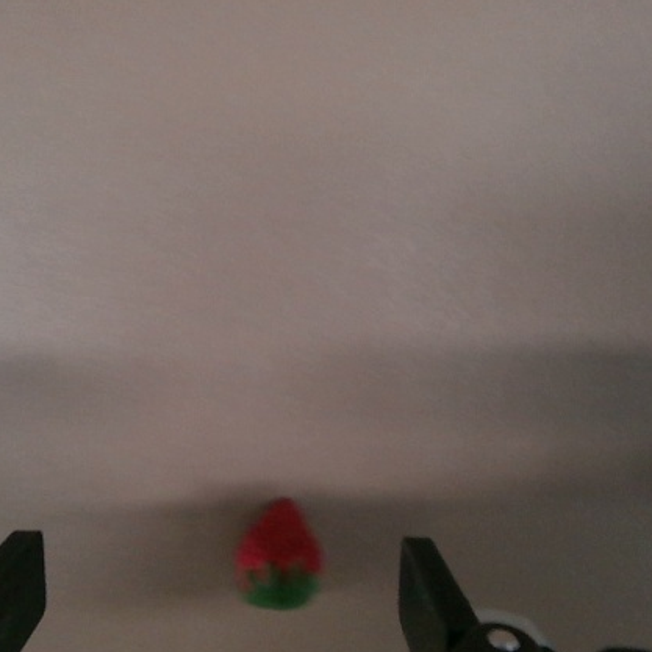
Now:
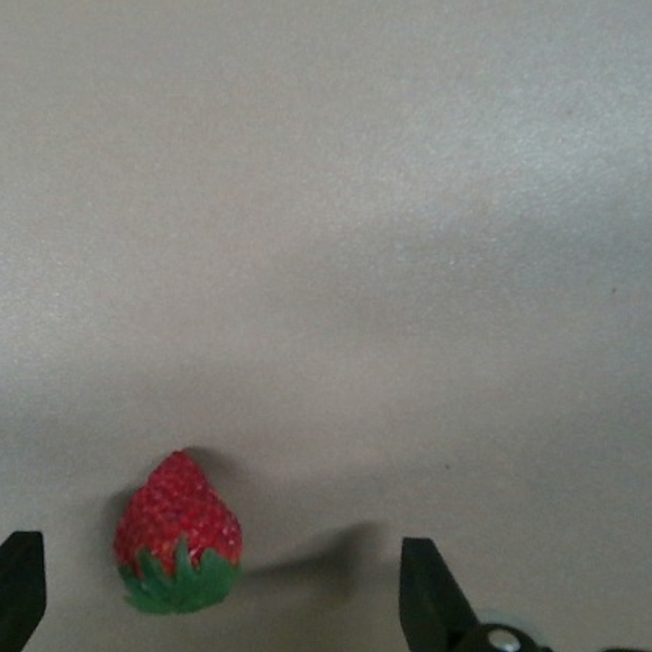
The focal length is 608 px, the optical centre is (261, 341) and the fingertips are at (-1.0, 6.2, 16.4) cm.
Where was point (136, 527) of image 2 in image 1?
[250, 549]
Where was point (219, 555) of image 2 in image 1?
[307, 571]
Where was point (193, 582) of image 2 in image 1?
[287, 590]
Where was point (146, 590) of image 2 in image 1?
[255, 592]
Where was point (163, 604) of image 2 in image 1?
[266, 602]
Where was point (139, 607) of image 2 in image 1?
[250, 602]
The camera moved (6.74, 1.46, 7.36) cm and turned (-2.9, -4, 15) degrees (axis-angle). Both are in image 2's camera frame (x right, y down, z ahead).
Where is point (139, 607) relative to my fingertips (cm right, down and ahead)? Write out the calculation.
Same point in image 1: (250, 602)
Lens distortion: small
Without the rotation = (250, 602) rotated by (2.9, 4, -15) degrees = (355, 556)
Parallax in x = 355 - 139 = 216 px
Pixels from centre = 355 - 261 = 94 px
Depth = (focal length × move right - pixels from centre × move ahead) / parallax = (608 × 6.74 - 94 × 7.36) / 216 = (4097.92 - 691.84) / 216 = 3406.08 / 216 = 15.8 cm
Right of the camera = (x - centre x) × depth / focal length = (139 - 261) × 15.8 / 608 = -3.2 cm
Down from the camera = (y - centre y) × depth / focal length = (607 - 341) × 15.8 / 608 = 6.9 cm
Offset = (right, down, depth) - fingertips = (-3.2, 6.9, 15.8) - (-1.0, 6.2, 16.4) = (-2.2, 0.7, -0.6) cm
Between the fingers? maybe
